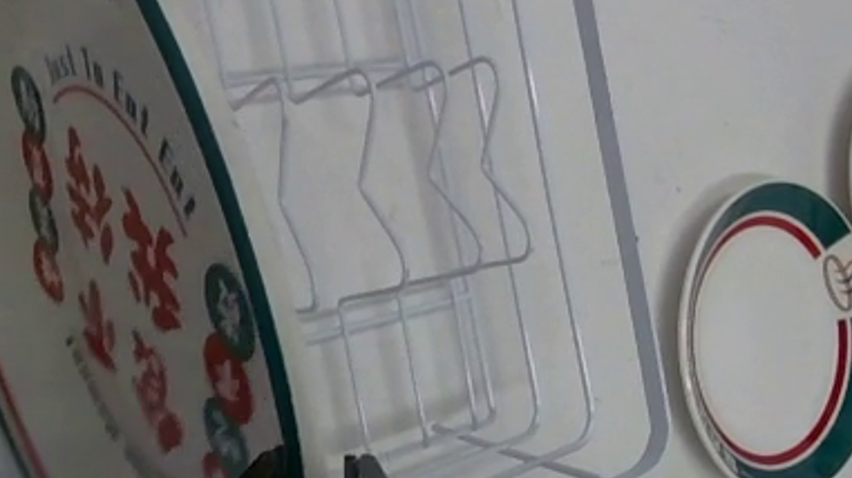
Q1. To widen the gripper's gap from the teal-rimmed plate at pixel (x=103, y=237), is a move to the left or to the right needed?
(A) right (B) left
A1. A

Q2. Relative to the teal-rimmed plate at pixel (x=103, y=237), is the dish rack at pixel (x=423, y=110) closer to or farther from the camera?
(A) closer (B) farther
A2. B

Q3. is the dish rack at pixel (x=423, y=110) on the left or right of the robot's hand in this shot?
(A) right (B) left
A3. A

